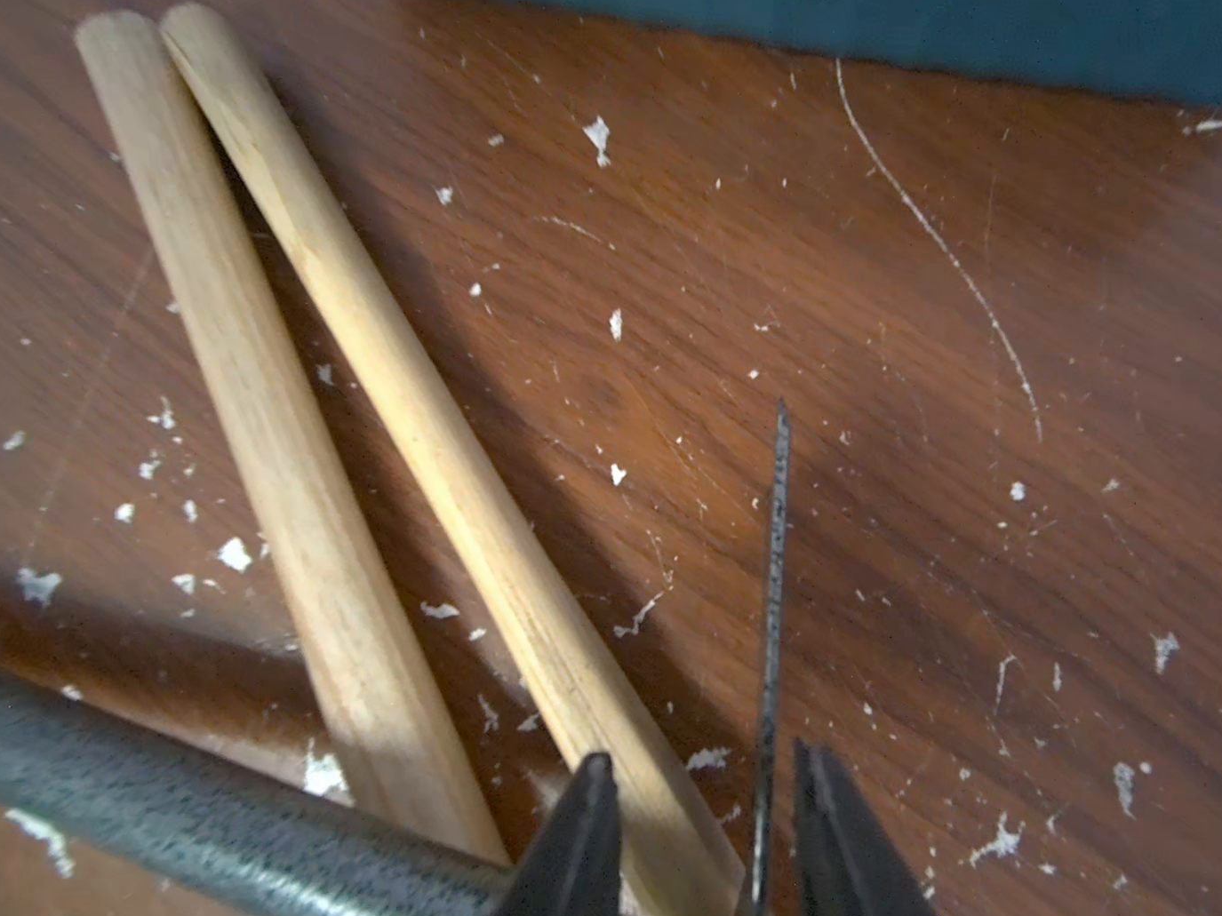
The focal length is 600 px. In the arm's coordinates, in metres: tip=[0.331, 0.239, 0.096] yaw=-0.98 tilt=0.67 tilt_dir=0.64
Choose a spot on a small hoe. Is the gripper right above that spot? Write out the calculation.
Small hoe: at (175, 797)
Going straight down, the gripper lands at: (702, 702)
Offset right in the image ≈ -0.110 m
Offset up in the image ≈ -0.012 m
Image right, in the arm's axes = (cos(yaw), sin(yaw)) = (cos(-0.98), sin(-0.98)) = (0.557, -0.830)
Image up, in the arm's axes = (-sin(yaw), cos(yaw)) = (0.830, 0.557)
Move = offset right · image right + offset up · image up = -0.110 · (0.557, -0.830) + (-0.012) · (0.830, 0.557) = (-0.071, 0.085) m
Goal = tip + move = (0.331, 0.239) + (-0.071, 0.085) = (0.260, 0.324) m
Distance to move = √((-0.071)² + 0.085²) = 0.111 m
Lined up (within 0.02 m)? 0.111 ≥ 0.02, so no
